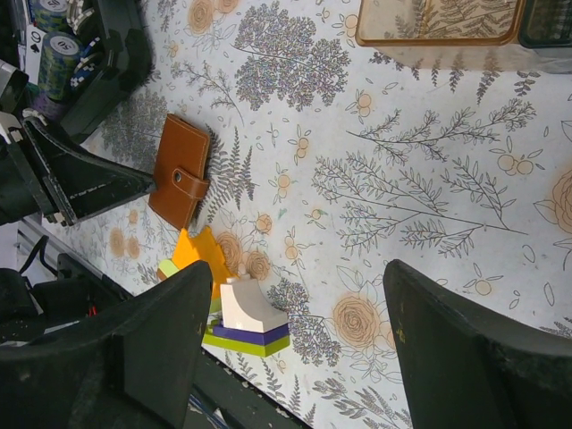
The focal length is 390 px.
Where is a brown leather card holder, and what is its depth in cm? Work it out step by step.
Pixel: (183, 143)
Endpoints: (172, 224), (191, 126)
Size in pixels = sqrt((191 - 172)^2 + (224 - 126)^2) = 100 px
True size ≈ 10.6 cm
Depth = focal length * true size / size in pixels = 390 * 10.6 / 100 = 41.3 cm
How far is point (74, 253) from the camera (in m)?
0.592
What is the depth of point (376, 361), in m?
0.286
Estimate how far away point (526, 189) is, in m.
0.221
